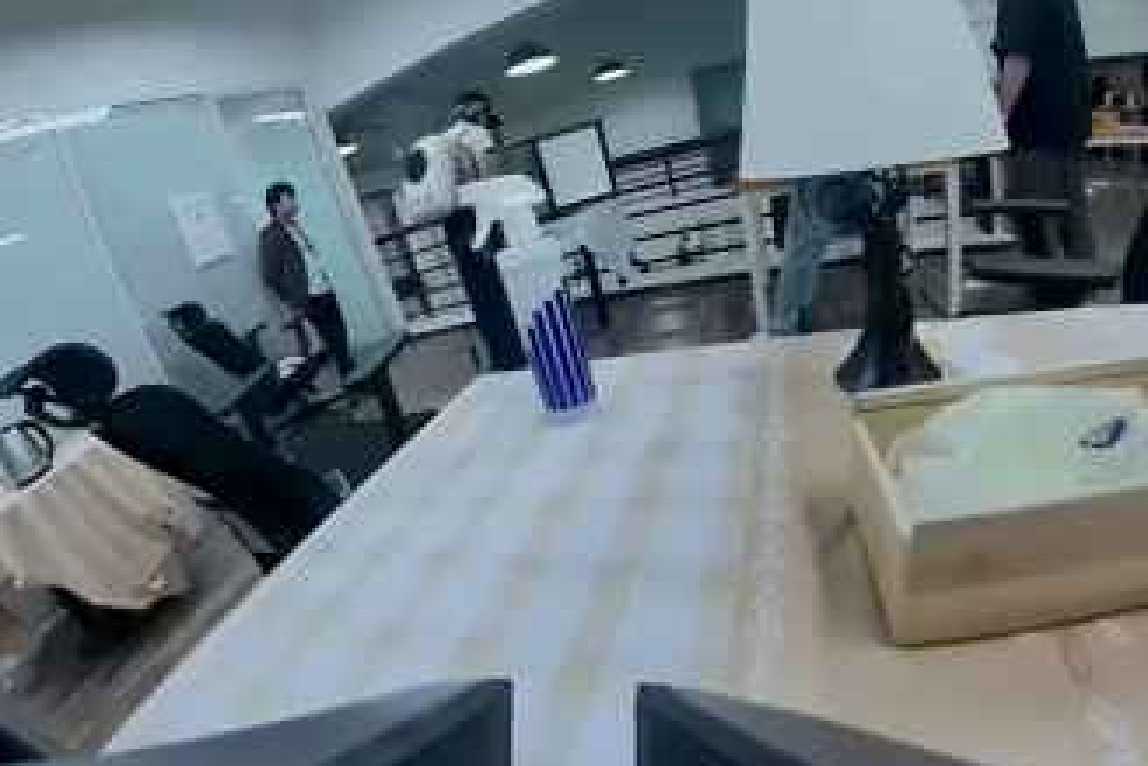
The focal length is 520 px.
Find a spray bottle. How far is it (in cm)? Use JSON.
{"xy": [505, 201], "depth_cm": 44.8}
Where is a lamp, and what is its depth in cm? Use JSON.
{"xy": [862, 64], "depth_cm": 30.2}
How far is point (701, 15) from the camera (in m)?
2.996
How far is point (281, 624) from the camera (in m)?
0.353
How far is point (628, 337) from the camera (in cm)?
282.9
